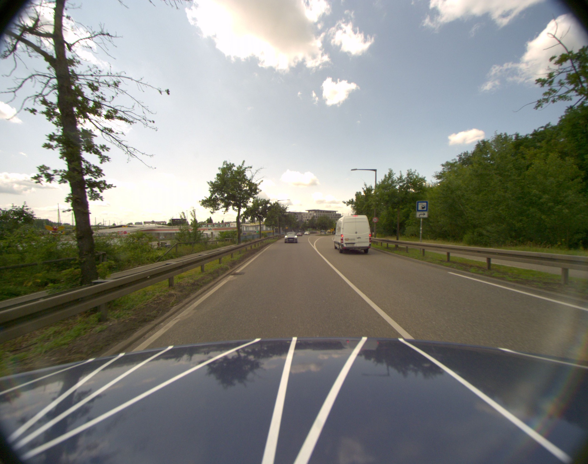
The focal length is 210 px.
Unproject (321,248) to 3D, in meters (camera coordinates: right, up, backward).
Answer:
(2.49, -1.35, -19.84)

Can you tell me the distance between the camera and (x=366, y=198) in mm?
27329

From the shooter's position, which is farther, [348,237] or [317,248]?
[317,248]

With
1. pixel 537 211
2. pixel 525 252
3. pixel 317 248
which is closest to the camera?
pixel 525 252

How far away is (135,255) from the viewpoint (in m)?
10.4

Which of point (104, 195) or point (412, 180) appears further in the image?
point (412, 180)

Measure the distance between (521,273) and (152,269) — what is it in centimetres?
1428

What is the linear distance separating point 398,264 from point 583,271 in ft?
19.4

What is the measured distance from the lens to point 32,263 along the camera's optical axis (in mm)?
5864

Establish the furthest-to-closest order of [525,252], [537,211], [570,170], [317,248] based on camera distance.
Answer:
[317,248], [537,211], [570,170], [525,252]

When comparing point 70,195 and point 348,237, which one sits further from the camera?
point 348,237

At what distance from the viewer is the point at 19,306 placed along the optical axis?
192 inches

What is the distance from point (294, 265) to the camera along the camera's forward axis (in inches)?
402

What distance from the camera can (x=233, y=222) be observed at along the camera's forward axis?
1967 inches

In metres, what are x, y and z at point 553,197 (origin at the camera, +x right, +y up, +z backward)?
(13.30, 1.91, -10.63)

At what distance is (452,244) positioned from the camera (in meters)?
16.4

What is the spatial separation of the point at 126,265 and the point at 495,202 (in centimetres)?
2048

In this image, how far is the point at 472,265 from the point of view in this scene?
885 centimetres

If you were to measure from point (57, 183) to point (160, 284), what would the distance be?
248cm

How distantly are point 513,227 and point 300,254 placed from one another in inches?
514

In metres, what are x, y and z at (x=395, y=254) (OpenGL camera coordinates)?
(6.39, -1.29, -13.17)

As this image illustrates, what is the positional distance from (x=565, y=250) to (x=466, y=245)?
5.30m

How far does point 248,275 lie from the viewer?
8092mm
